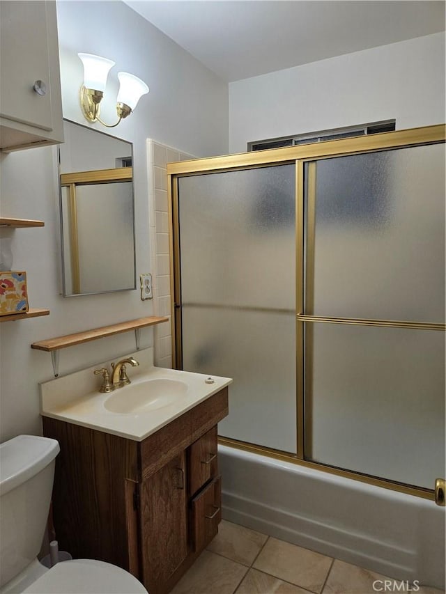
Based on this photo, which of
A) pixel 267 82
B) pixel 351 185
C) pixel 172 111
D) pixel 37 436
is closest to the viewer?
pixel 37 436

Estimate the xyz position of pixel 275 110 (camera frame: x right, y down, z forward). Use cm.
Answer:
(35, -125, 268)

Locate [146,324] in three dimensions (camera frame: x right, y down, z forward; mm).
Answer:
(-383, 136, 2006)

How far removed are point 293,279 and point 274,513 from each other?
1204mm

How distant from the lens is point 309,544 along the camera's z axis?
1.97m

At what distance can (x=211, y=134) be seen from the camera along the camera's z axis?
2656mm

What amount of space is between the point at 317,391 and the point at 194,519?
827mm

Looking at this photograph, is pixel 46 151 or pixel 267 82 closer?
pixel 46 151

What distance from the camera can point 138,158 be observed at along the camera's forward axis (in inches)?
80.3

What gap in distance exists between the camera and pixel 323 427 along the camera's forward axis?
6.64 feet

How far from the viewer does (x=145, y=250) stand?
2.12 m

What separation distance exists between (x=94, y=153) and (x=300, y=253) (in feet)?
3.48

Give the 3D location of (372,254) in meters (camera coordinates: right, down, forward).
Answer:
(0.68, -0.19, 1.83)

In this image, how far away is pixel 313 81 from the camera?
8.36 ft

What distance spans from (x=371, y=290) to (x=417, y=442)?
73 centimetres

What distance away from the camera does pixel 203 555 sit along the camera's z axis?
1.94 m

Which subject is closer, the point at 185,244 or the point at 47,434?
the point at 47,434

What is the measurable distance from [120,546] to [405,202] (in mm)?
1783

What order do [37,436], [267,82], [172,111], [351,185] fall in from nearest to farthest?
[37,436], [351,185], [172,111], [267,82]

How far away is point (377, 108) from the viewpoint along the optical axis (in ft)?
7.83

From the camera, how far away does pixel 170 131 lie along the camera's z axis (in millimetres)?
2264

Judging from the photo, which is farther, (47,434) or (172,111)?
(172,111)

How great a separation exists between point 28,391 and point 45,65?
1138 millimetres
